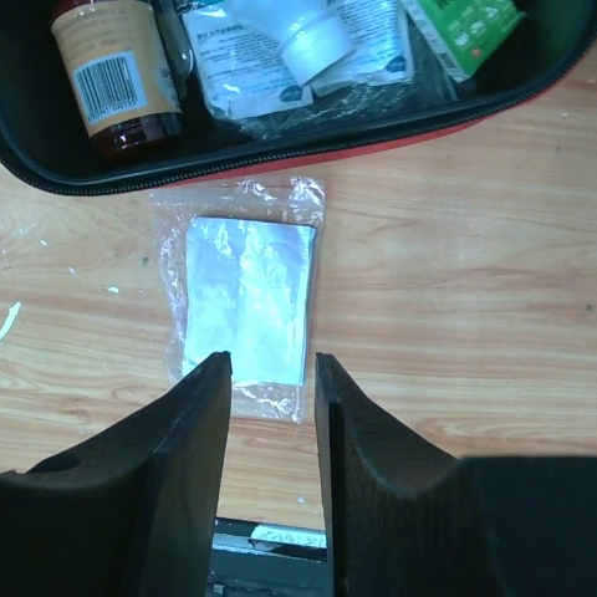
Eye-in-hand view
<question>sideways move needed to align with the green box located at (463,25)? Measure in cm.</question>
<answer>8 centimeters to the right to line up with the green box located at (463,25).</answer>
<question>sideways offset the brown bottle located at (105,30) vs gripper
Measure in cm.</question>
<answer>My estimate is 7 centimeters to the left.</answer>
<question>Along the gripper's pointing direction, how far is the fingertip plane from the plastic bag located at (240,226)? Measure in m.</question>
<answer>Approximately 0.12 meters.</answer>
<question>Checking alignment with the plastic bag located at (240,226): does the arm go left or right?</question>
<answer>Should be left.</answer>
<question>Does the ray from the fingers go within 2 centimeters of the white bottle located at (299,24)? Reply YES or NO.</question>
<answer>NO.</answer>
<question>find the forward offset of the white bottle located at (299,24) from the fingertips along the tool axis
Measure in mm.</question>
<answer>The white bottle located at (299,24): 137 millimeters.</answer>
